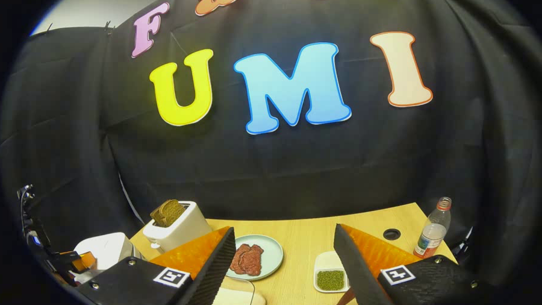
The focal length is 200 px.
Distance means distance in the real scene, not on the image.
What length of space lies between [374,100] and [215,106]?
0.526m

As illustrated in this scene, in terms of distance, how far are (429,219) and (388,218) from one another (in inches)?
9.80

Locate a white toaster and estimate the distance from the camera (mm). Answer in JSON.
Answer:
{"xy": [176, 231], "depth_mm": 452}

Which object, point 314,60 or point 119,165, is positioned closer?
point 314,60

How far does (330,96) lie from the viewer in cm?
54.4

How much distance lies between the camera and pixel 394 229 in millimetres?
435

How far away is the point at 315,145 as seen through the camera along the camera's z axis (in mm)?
591

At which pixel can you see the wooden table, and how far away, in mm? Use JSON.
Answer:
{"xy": [306, 240], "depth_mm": 514}

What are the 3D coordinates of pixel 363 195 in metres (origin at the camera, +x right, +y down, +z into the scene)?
(0.314, 0.170, 0.593)

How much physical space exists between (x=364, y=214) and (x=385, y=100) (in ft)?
1.372

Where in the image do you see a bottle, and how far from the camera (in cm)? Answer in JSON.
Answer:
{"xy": [431, 235], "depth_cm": 25.1}

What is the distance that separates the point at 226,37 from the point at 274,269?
0.837 metres

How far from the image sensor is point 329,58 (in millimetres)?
514

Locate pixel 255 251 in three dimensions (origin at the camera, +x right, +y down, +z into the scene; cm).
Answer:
(-4.8, 32.0, 48.8)

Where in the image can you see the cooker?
(104, 248)

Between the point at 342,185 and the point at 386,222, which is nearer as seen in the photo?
the point at 386,222

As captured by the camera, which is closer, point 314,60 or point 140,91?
point 314,60

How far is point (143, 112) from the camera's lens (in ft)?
2.345

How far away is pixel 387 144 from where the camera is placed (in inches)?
20.90

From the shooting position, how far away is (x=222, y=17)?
1.804ft

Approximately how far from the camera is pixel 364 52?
47.8cm
